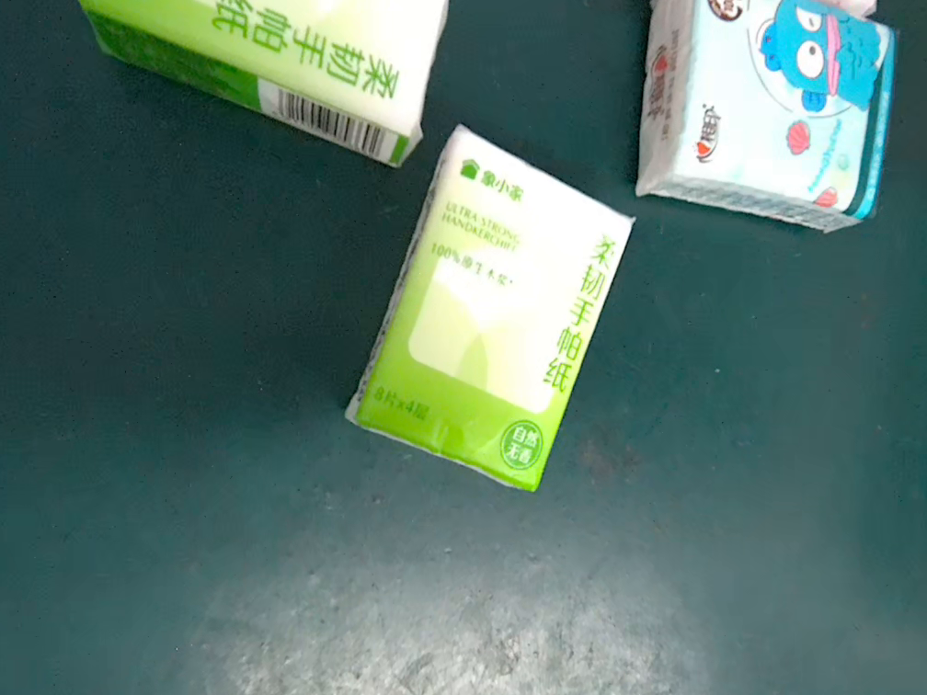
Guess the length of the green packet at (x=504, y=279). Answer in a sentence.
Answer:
From one end to the other, the green packet at (x=504, y=279) is roughly 70mm.
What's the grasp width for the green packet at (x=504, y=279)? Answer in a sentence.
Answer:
The span of the green packet at (x=504, y=279) from edge to edge is 50mm.
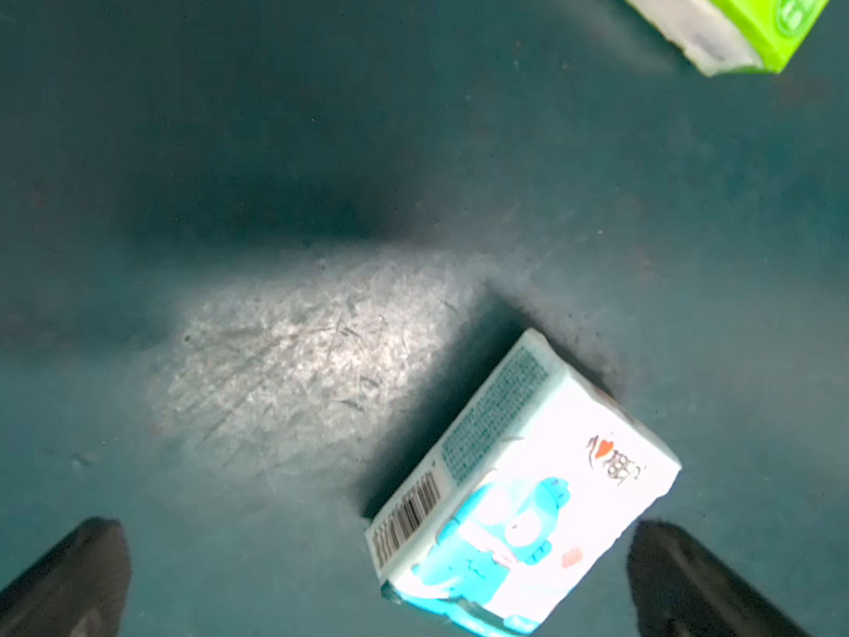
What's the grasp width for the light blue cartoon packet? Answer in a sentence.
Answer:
The span of the light blue cartoon packet from edge to edge is 71mm.
